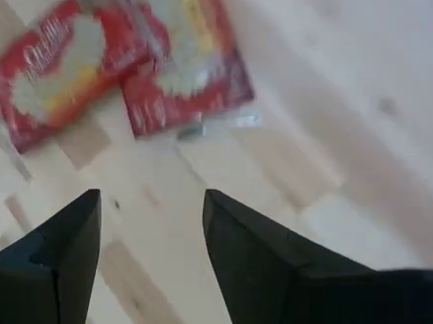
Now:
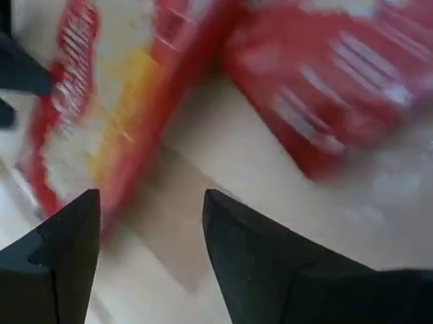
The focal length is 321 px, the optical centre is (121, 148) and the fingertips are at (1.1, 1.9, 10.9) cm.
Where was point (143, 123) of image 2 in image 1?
[80, 94]
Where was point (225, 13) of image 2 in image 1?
[130, 70]
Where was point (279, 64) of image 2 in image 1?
[141, 95]
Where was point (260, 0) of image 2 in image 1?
[143, 68]
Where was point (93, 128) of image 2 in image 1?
[50, 84]
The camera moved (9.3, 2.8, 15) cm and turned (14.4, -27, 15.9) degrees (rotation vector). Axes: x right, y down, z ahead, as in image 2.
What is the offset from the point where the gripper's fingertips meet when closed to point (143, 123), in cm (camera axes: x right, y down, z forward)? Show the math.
Same point in image 1: (80, 94)
Lens distortion: small
Without the rotation = (80, 94) rotated by (-14.4, 27, -15.9) degrees = (232, 167)
Shift in x = 232 - 143 = 89 px
Pixels from centre = 232 - 121 = 111 px
Depth = (focal length * move right - pixels from centre * move ahead) / shift = (321 * 9.3 - 111 * 15) / 89 = (2985.3 - 1665) / 89 = 1320.3 / 89 = 14.8 cm
Right of the camera = (x - centre x) * depth / focal length = (143 - 121) * 14.8 / 321 = 1.0 cm
Down from the camera = (y - centre y) * depth / focal length = (123 - 148) * 14.8 / 321 = -1.2 cm
From the fingertips = (right, down, depth) - fingertips = (1.0, -1.2, 14.8) - (1.1, 1.9, 10.9) = (-0.1, -3.1, 3.9) cm
Is that point where the fingertips would close? no
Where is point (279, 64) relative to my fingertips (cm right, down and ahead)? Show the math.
Same point in image 1: (141, 95)
Lens distortion: small
Without the rotation = (141, 95) rotated by (-14.4, 27, -15.9) degrees = (301, 148)
Shift in y = 148 - 64 = 84 px
Pixels from centre = 148 - 148 = 0 px
Depth = (focal length * move down - pixels from centre * move ahead) / shift = (321 * 2.8 - 0 * 15) / 84 = (898.8 - 0) / 84 = 898.8 / 84 = 10.7 cm
Right of the camera = (x - centre x) * depth / focal length = (279 - 121) * 10.7 / 321 = 5.3 cm
Down from the camera = (y - centre y) * depth / focal length = (64 - 148) * 10.7 / 321 = -2.8 cm
From the fingertips = (right, down, depth) - fingertips = (5.3, -2.8, 10.7) - (1.1, 1.9, 10.9) = (4.2, -4.7, -0.2) cm
Is that point where the fingertips would close? no
